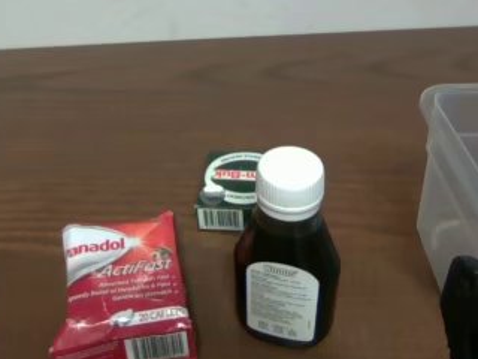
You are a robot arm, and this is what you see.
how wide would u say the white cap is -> Best guess: 2.9 cm.
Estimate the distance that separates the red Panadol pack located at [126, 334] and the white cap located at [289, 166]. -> About 11.6 cm, straight-line.
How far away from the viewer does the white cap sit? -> Close to 21.3 cm.
